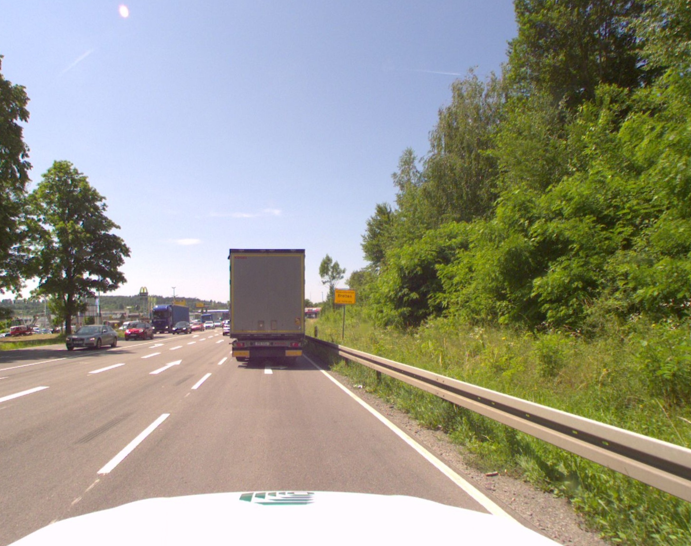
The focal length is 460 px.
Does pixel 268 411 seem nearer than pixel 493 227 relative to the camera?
Yes

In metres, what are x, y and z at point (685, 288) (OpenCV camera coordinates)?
(5.66, 0.33, 8.96)

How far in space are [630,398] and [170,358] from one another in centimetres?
1617

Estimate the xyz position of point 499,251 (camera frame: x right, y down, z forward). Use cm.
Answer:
(400, -51, 1343)

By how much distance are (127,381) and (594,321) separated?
428 inches

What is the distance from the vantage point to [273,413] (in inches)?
286

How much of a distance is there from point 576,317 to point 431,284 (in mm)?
9307

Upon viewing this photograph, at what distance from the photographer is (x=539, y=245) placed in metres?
13.9

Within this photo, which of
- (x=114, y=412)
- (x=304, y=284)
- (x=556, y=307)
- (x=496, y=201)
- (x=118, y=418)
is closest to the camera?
(x=118, y=418)

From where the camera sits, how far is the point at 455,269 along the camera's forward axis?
18356 millimetres

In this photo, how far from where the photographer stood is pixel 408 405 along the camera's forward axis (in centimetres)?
791

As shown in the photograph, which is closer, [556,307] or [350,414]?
[350,414]

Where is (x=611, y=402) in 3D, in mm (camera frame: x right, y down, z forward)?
(3713, 1872, 7172)

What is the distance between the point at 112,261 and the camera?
42076 millimetres

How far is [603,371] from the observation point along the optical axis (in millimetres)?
7509

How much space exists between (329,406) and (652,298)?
609 cm

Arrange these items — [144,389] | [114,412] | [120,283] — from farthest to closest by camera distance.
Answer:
[120,283] > [144,389] > [114,412]

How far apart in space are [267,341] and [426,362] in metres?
6.85

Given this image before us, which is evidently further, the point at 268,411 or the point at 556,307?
the point at 556,307

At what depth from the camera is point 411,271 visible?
21350 mm

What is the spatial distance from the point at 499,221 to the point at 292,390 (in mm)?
8091

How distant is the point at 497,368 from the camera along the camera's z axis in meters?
9.95

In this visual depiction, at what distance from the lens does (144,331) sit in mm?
37438
